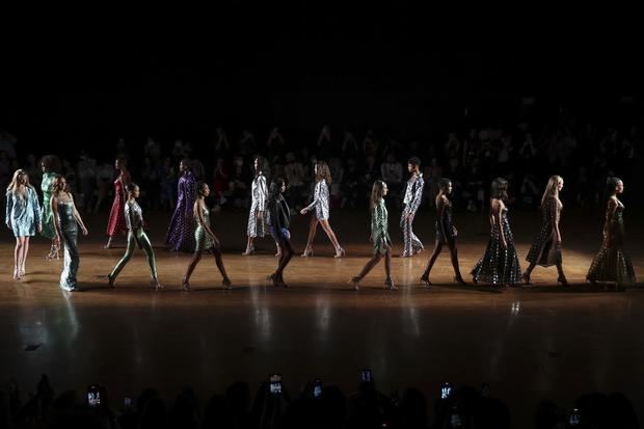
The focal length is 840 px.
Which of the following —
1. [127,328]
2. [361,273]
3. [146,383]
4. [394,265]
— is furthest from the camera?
[394,265]

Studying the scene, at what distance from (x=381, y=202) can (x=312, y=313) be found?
196 centimetres

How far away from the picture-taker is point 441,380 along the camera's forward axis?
331 inches

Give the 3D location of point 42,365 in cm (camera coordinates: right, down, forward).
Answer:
(-291, 157, 878)

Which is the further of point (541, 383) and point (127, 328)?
point (127, 328)

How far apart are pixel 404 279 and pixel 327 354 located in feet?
13.7

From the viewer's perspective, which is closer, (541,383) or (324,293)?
(541,383)

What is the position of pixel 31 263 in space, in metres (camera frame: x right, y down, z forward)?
(-4.92, 0.83, 14.29)

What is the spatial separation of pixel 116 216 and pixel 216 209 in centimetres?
573

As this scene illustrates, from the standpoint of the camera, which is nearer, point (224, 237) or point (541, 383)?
point (541, 383)

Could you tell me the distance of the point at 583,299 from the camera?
38.8 ft

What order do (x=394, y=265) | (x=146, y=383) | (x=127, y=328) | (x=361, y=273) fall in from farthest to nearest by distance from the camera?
1. (x=394, y=265)
2. (x=361, y=273)
3. (x=127, y=328)
4. (x=146, y=383)

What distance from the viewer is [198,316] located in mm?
10727

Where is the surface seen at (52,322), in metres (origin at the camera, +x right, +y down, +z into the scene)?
(-3.32, 1.33, 10.39)

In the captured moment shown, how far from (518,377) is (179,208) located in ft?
27.6

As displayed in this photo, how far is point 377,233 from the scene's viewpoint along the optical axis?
38.7 feet

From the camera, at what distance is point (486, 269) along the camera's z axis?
40.7ft

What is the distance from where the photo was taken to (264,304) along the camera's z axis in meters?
11.4

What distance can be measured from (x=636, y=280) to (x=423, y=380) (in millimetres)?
5951

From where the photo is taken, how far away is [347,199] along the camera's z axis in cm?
2208

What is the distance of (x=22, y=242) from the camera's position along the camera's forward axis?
42.7 feet

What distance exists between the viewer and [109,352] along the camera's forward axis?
361 inches

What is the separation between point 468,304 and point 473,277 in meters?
1.32
